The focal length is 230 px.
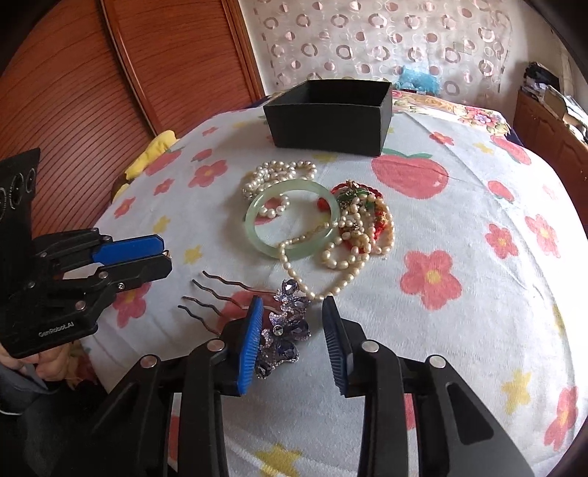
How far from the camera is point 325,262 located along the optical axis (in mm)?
144

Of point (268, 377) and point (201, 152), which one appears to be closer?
point (268, 377)

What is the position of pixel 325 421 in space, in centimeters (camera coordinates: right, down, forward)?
(1.6, 8.9, 9.0)

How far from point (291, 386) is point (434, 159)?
0.24 metres

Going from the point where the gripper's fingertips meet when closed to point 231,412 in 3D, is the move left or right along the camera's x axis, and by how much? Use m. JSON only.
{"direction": "left", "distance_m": 0.036}

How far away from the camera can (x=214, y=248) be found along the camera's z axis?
0.575 ft

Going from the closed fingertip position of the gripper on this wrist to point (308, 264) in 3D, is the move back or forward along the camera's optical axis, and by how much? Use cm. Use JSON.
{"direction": "forward", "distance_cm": 2.1}

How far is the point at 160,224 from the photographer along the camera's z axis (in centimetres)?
21.5

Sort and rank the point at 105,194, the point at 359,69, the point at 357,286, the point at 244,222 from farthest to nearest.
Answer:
1. the point at 359,69
2. the point at 105,194
3. the point at 244,222
4. the point at 357,286

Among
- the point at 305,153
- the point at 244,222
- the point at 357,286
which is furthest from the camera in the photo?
the point at 305,153

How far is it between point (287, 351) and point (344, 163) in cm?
17.9

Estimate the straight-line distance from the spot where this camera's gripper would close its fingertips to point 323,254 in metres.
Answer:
0.04

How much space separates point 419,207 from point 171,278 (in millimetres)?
208

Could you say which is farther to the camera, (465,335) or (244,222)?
(244,222)

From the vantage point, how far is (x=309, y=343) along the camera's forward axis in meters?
0.12

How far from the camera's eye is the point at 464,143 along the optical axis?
20.6cm

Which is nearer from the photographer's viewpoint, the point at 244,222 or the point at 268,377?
the point at 268,377

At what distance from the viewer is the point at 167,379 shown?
2.40 inches

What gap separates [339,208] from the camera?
0.527ft

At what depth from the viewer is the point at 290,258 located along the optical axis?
0.15 m

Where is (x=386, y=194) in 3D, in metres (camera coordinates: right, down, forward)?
(0.078, -0.045, 0.175)

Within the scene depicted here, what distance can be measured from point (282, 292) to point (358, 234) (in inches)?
2.43

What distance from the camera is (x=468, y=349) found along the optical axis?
0.09 m

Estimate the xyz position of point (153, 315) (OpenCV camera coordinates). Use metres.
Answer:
(-0.109, 0.053, 0.147)

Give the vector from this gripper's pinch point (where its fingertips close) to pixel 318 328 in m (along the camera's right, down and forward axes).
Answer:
(0.013, 0.010, -0.007)

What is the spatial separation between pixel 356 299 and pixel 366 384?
68mm
